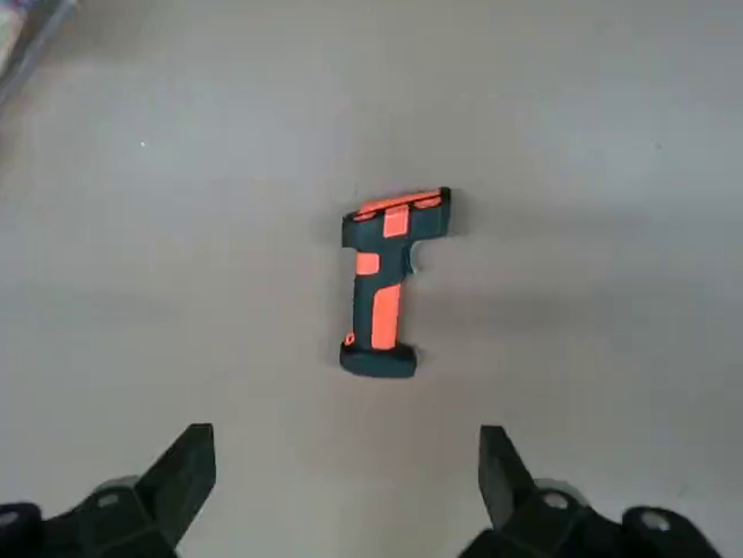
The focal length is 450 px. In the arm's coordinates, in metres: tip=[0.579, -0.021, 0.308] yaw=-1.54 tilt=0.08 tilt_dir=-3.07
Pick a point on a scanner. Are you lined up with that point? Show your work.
Scanner: at (383, 279)
Going straight down, the gripper lands at: (368, 280)
Error right in the picture ≈ 0.014 m
Error up in the picture ≈ 0.000 m
Picture right, in the arm's axes = (cos(yaw), sin(yaw)) = (cos(-1.54), sin(-1.54)) = (0.031, -1.000)
Picture up, in the arm's axes = (-sin(yaw), cos(yaw)) = (1.000, 0.031)
Move = error right · picture right + error up · picture up = 0.014 · (0.031, -1.000) + 0.000 · (1.000, 0.031) = (0.000, -0.014) m
Goal = tip + move = (0.579, -0.021) + (0.000, -0.014) = (0.579, -0.035) m
Length of the move = √(0.000² + (-0.014)²) = 0.014 m
Lined up (within 0.02 m)? 0.014 < 0.02, so yes
